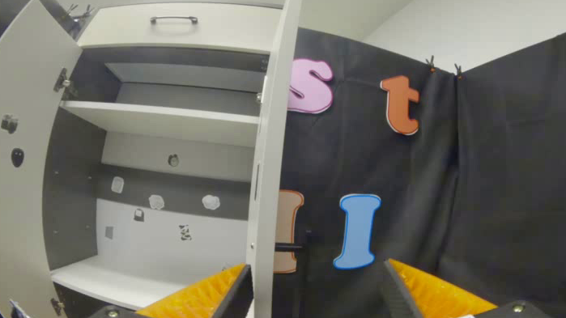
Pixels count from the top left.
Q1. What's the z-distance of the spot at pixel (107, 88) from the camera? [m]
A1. I'd estimate 0.643 m.

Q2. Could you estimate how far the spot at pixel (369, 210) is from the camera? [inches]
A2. 33.8 in or so.

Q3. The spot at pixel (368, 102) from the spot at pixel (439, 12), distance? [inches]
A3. Roughly 40.1 in.

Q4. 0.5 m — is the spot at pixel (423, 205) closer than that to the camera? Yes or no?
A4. no

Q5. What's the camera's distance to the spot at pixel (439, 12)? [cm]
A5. Estimated at 112.7 cm.

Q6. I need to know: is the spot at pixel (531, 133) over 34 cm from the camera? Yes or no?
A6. yes

